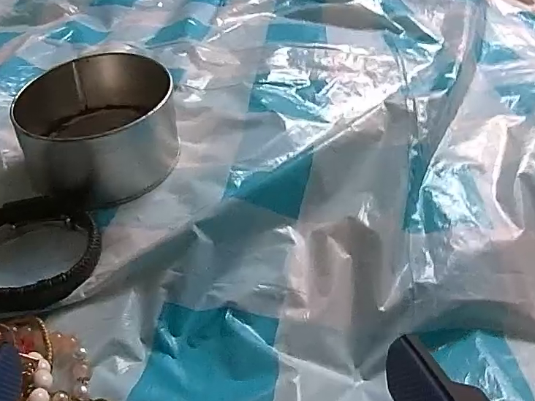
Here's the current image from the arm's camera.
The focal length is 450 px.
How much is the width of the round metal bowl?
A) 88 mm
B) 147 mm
A) 88 mm
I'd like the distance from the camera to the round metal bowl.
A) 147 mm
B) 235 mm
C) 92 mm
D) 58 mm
B) 235 mm
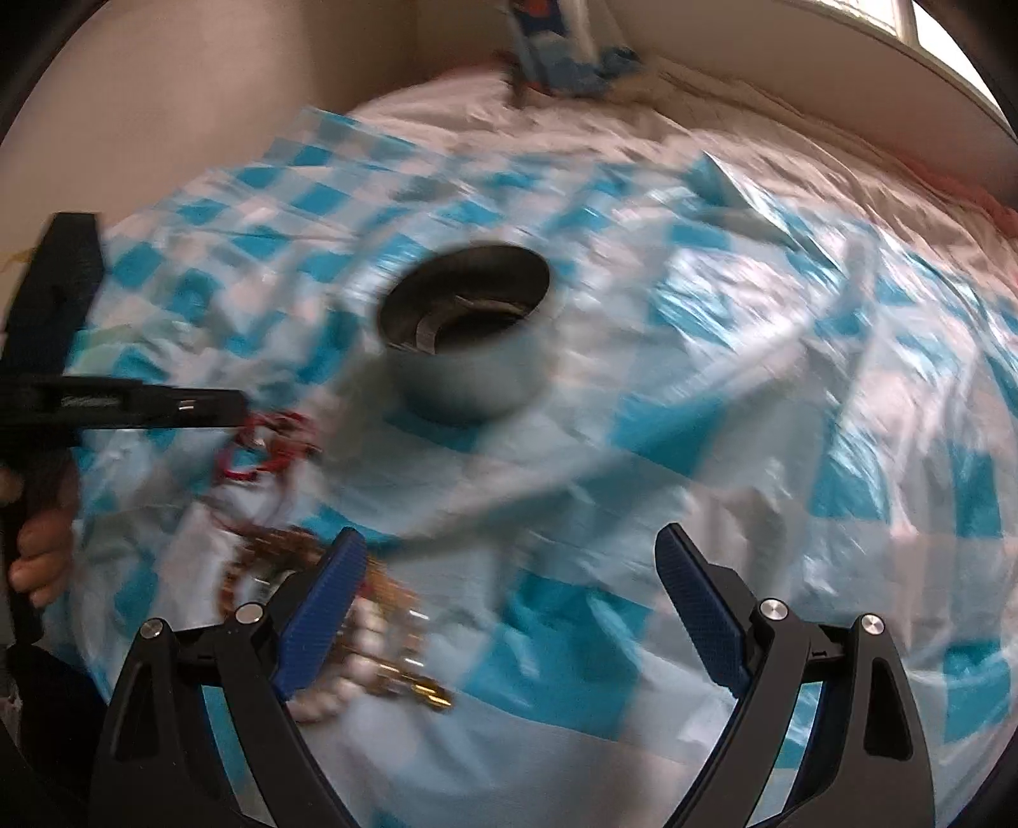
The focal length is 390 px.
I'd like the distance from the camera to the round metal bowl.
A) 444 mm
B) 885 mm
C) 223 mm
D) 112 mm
C) 223 mm
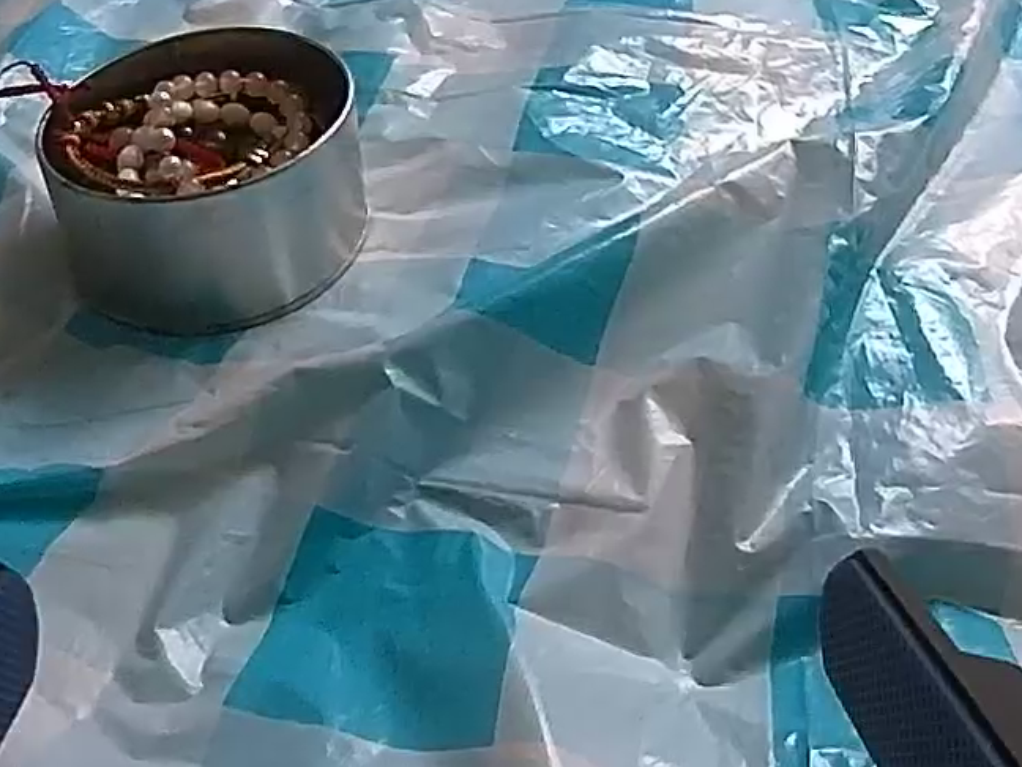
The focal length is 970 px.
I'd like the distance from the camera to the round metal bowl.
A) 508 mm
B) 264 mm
B) 264 mm
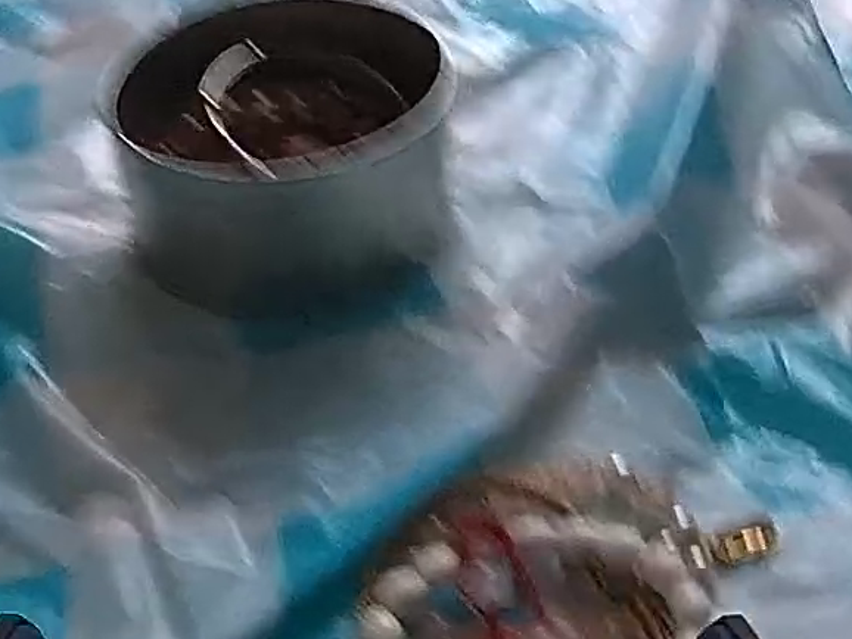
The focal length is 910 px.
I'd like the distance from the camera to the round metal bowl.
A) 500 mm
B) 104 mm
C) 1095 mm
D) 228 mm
D) 228 mm
